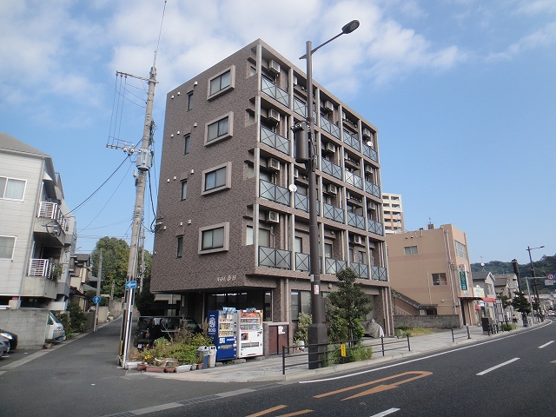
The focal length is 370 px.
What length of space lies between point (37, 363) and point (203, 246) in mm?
9234

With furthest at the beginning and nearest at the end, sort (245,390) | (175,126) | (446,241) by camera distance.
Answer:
(446,241) → (175,126) → (245,390)

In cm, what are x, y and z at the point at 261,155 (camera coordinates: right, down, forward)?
(-92, -307, 2136)

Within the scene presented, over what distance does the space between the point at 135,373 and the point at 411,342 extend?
15.3 meters

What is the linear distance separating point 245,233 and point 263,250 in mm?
1473

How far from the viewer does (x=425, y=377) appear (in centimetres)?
978

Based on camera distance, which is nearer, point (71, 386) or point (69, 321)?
point (71, 386)

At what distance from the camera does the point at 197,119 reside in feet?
80.6

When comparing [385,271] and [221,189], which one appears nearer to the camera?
[221,189]

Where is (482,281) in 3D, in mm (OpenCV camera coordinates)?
(28361, 10176, 51594)

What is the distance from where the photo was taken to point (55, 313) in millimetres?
27969

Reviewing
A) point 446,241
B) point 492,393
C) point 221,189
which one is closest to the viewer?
point 492,393

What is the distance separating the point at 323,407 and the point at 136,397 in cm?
458

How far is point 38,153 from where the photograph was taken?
2375cm

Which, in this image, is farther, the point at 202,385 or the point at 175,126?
the point at 175,126

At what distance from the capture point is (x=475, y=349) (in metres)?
17.1

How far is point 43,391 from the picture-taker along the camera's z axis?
31.6 feet

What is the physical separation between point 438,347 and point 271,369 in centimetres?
1032

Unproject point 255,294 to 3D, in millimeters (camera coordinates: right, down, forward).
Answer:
(-1238, 4830, 20797)

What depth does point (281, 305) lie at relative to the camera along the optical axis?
762 inches

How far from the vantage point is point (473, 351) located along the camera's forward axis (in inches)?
642

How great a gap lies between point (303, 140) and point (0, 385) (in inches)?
445

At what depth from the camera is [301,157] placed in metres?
12.1
